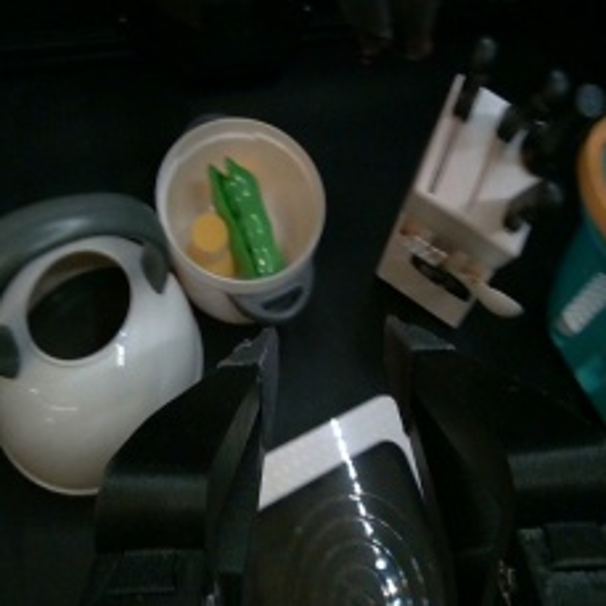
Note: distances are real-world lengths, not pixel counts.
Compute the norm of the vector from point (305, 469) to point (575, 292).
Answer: 0.235 m.
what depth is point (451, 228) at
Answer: 0.276 m.
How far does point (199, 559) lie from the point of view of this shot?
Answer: 0.071 m.
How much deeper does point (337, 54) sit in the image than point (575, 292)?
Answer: 0.200 m.
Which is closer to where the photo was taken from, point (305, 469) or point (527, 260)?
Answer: Point (305, 469).
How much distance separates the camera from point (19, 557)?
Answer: 0.237 m.
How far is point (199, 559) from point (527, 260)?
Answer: 0.417 m.
